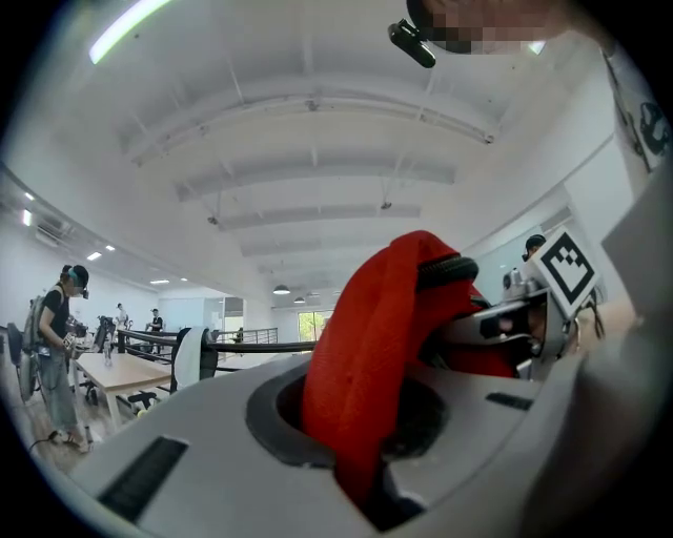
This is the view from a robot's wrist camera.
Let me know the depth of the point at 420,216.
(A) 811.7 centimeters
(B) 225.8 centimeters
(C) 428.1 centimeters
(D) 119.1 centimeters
C
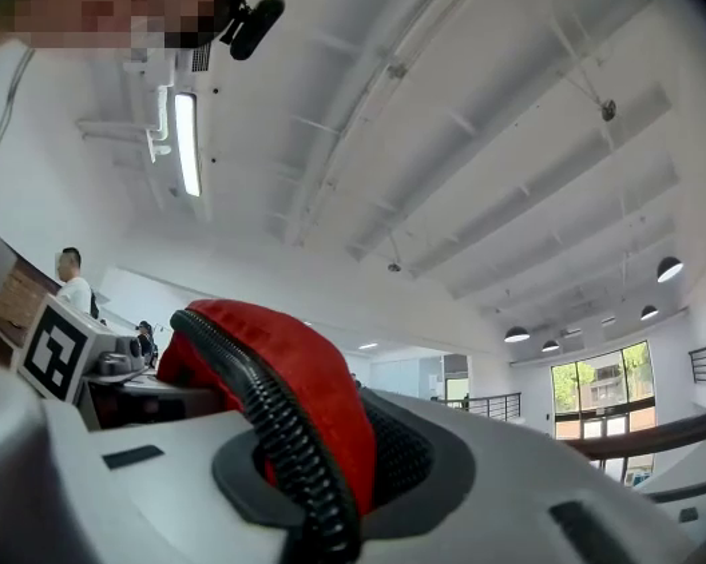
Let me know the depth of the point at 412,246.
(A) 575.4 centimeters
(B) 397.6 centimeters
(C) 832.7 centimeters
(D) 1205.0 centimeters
B
